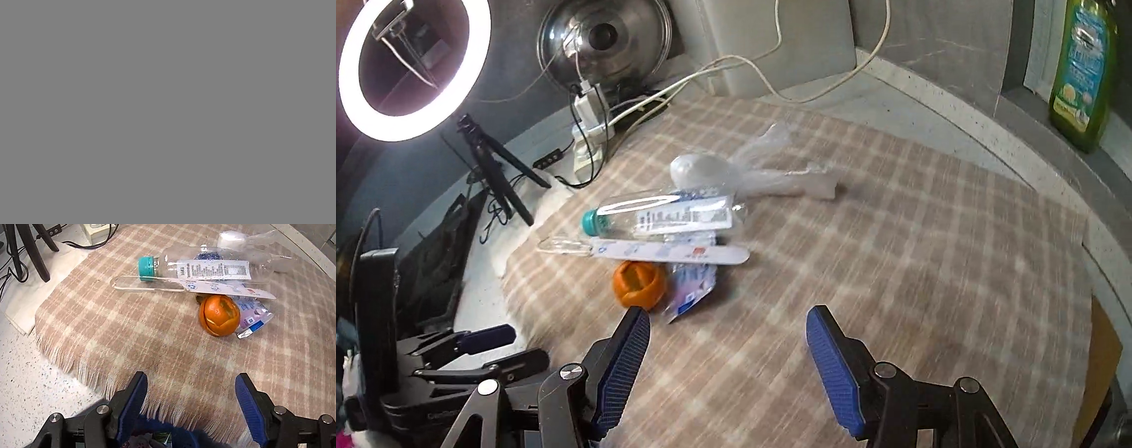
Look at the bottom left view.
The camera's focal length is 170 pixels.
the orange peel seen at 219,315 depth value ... 185 mm
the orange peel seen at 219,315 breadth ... 49 mm
